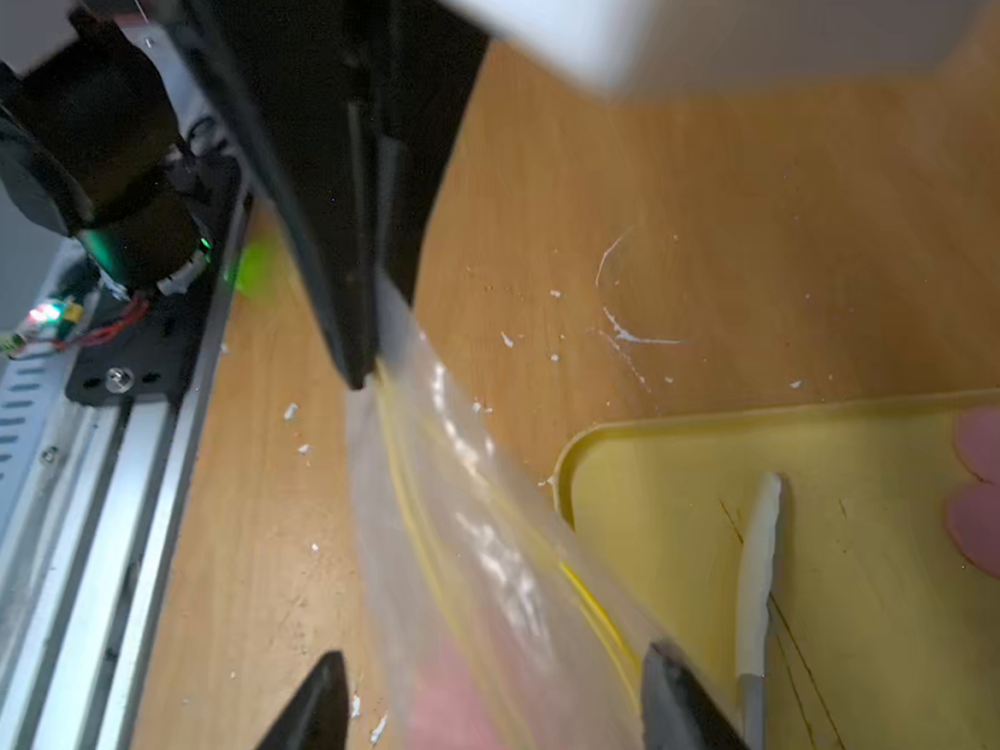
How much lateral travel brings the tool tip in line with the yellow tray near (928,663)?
right: 0.193 metres
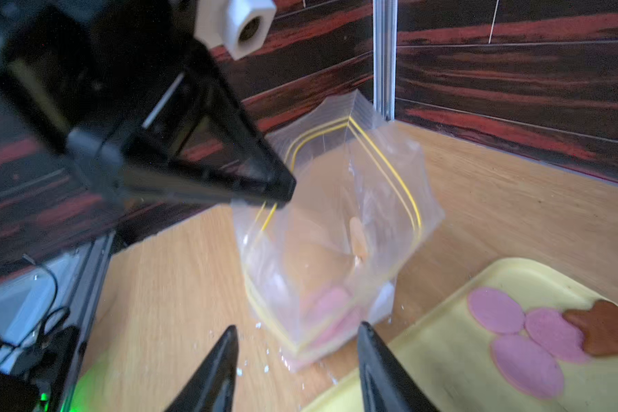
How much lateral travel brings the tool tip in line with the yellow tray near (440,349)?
right: 0.135 metres
